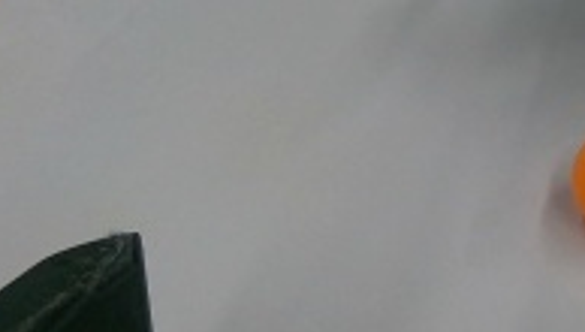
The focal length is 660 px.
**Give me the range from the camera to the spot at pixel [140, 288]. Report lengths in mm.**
83

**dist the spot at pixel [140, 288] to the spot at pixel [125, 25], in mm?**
350

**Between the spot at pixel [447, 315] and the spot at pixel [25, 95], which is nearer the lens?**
spot at pixel [447, 315]

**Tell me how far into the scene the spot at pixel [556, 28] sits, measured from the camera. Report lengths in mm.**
322

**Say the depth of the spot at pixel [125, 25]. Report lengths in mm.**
411

